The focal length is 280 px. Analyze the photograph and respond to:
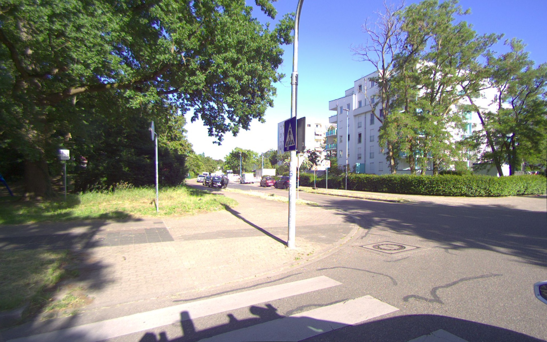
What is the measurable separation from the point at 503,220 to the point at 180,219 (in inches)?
446

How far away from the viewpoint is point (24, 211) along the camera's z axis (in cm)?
992

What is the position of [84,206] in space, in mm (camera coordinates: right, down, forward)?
(-7551, 1271, 11093)

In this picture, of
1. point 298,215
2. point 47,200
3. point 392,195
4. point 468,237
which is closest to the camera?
point 468,237

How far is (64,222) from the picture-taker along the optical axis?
8291 millimetres

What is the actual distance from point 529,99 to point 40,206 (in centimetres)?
3934

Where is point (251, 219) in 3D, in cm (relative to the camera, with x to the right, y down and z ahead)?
(-85, 156, 972)

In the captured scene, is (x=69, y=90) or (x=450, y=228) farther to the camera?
(x=69, y=90)

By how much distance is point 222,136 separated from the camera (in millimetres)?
22285

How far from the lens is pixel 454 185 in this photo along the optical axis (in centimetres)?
2135

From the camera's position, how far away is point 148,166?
83.7 ft

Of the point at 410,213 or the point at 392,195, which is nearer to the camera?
the point at 410,213

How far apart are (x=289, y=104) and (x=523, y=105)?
33701 mm

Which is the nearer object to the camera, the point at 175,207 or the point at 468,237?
the point at 468,237

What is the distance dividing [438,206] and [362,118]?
1483 inches

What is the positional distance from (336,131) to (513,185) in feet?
119

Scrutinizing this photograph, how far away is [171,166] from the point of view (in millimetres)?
27986

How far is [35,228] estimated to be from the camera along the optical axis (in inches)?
290

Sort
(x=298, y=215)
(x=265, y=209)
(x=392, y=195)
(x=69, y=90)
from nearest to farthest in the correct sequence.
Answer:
(x=298, y=215) < (x=265, y=209) < (x=69, y=90) < (x=392, y=195)

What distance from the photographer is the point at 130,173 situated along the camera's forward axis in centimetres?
2395

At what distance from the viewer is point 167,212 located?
405 inches

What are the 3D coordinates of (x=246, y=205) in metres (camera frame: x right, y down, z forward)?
(-1.37, 1.44, 13.03)

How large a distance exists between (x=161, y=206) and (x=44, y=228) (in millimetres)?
3960
